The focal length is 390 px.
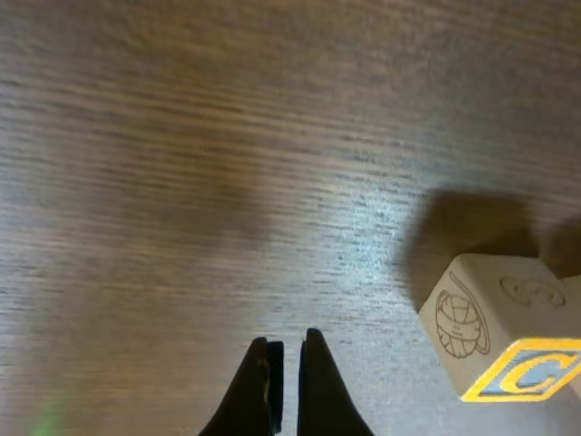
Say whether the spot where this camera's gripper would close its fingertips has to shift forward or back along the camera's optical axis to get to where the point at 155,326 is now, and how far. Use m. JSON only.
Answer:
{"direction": "forward", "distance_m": 0.025}

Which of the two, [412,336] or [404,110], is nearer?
[404,110]

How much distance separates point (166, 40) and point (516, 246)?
11.2 centimetres

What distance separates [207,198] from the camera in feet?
0.312

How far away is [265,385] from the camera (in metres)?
0.069

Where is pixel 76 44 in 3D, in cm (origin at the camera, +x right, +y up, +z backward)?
(-4.0, 3.2, -7.1)

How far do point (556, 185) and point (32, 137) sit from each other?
0.130 metres

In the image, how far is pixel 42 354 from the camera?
12.1 centimetres

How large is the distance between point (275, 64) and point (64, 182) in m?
0.054

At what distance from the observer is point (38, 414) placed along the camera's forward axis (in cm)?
14.1

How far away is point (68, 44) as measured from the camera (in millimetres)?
71

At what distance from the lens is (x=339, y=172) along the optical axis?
0.096 metres

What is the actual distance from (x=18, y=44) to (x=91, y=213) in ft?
0.127

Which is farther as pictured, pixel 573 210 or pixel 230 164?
pixel 573 210

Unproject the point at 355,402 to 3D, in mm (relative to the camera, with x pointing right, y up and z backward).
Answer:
(27, -78, -167)

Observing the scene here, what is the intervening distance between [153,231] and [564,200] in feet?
0.371

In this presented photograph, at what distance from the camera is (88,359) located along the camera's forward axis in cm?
12.6

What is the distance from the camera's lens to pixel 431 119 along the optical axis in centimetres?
9.1

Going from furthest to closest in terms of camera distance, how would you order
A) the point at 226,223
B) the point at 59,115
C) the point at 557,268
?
the point at 557,268, the point at 226,223, the point at 59,115

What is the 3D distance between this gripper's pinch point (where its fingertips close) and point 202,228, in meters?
0.037

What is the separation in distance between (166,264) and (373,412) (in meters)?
0.123

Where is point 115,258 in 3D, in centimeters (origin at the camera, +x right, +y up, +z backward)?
(-4.6, -1.1, -10.2)

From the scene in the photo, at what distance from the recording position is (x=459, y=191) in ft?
0.344

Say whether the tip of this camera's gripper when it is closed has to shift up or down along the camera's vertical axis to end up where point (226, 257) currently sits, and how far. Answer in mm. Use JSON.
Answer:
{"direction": "up", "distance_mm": 23}

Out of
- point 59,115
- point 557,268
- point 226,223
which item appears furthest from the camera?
point 557,268

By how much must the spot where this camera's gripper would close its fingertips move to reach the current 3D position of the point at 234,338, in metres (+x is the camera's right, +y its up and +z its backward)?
(-0.014, -0.006, -0.034)
